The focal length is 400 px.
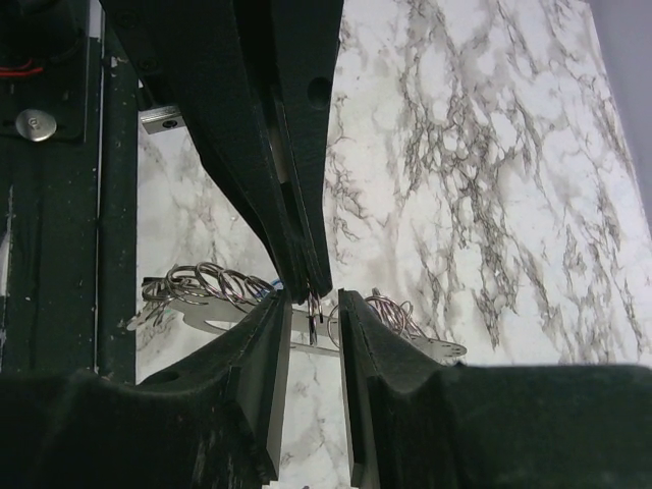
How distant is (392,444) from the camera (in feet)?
0.18

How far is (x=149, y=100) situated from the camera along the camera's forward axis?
0.16m

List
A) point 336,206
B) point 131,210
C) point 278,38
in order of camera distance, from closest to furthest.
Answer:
point 278,38 < point 131,210 < point 336,206

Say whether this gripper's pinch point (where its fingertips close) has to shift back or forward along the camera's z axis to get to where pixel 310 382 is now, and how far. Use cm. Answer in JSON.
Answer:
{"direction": "forward", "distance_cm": 23.0}

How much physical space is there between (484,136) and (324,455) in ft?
1.41

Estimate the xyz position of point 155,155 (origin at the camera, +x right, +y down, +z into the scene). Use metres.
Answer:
(-0.164, -0.087, 0.375)

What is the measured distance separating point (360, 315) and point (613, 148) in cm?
69.1

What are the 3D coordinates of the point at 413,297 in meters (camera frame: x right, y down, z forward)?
(0.092, 0.055, 0.437)

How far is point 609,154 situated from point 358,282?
48.3 cm

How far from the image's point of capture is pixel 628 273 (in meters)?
0.57

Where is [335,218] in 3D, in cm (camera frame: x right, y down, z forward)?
(0.7, -3.1, 42.5)

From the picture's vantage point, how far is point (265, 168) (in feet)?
0.41

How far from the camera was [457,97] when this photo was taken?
1.719 feet

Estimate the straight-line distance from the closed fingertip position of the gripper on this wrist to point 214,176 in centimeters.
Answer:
6.8

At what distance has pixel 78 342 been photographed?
32.4 cm

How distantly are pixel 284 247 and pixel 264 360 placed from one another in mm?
45

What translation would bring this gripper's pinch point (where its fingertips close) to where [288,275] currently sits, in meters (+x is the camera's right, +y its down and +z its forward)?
(-0.009, -0.009, 0.000)

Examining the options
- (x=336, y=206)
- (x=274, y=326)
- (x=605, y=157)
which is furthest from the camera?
(x=605, y=157)

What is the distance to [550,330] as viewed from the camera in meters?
0.49

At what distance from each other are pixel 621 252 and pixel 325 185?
458mm

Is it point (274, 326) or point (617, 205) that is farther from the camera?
point (617, 205)

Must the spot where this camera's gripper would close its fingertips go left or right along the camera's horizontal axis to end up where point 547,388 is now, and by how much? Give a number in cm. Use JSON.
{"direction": "right", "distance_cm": 2.3}

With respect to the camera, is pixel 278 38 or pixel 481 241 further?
pixel 481 241

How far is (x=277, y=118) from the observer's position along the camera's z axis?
12.3 cm

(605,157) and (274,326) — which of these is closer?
(274,326)

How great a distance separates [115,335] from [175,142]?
18.6 centimetres

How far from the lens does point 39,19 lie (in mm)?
315
